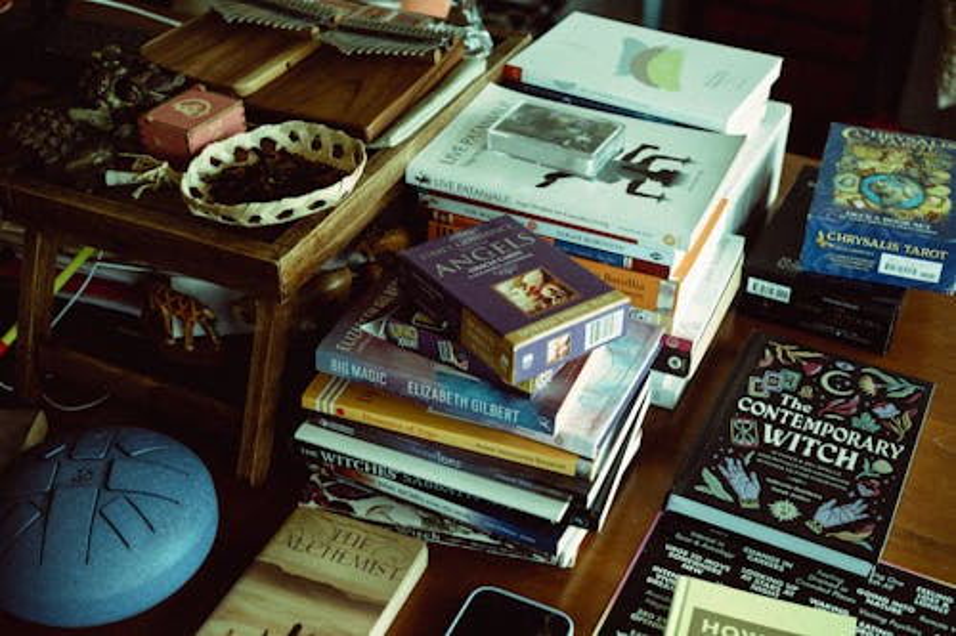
The camera's distance to the hardcover book at pixel (x=488, y=402) comes out to 106.4 centimetres.
The black book cover at pixel (x=805, y=451) has a depth from the camera of 113.5 centimetres.
Looking through the camera, the yellow book cover at pixel (x=433, y=424) is about 108.5 centimetres away.
The paperback book at pixel (x=519, y=472) sits 107.3 centimetres from the camera.
Along the camera's viewing axis, the white book cover at pixel (x=601, y=203) is 116.5 centimetres out.
The distance from the hardcover book at pixel (x=488, y=402) to the yellow book cover at pixel (x=433, y=424) is 4.5 centimetres.
